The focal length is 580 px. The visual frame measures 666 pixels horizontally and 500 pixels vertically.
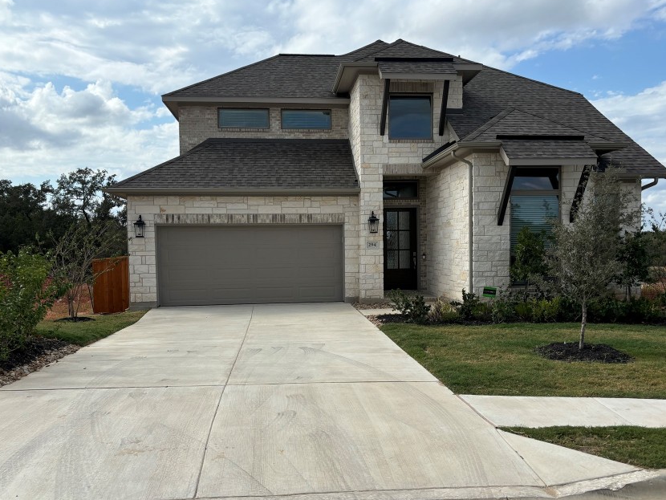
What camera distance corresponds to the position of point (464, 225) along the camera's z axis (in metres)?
13.6

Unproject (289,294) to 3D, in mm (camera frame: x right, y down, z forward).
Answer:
(-1214, 1229, 15999)

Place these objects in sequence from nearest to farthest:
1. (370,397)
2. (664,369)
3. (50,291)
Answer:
(370,397)
(664,369)
(50,291)

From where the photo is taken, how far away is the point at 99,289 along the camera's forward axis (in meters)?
15.4

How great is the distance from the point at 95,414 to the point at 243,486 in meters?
2.41

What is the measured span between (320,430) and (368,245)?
33.9 ft

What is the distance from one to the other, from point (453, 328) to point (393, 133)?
6520mm

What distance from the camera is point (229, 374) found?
768cm

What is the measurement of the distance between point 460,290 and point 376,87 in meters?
5.87

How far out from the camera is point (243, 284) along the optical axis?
15790 millimetres

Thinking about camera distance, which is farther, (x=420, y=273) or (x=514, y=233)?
(x=420, y=273)

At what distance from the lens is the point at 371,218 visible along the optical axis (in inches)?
609

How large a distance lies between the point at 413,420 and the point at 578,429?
5.22 ft

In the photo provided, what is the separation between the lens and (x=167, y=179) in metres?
15.4

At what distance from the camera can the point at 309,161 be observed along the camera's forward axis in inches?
653

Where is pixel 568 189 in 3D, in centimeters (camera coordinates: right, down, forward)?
(554, -143, 1355)

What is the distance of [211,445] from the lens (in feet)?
16.9

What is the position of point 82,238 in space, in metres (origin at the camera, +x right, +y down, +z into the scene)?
(-6.38, -0.28, 14.77)

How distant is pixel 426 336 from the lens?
406 inches

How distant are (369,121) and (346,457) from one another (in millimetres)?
11813

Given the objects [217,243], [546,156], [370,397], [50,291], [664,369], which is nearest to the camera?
[370,397]

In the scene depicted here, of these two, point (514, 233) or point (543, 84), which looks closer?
point (514, 233)

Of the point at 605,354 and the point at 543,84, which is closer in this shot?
the point at 605,354
